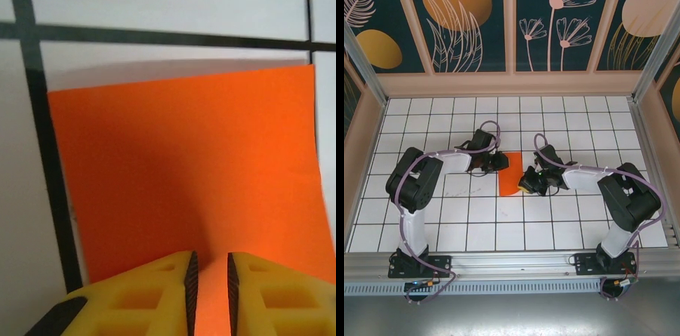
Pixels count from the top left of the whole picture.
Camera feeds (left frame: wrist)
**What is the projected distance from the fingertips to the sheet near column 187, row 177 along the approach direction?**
about 0.010m

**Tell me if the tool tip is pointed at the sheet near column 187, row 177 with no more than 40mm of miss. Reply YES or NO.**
YES

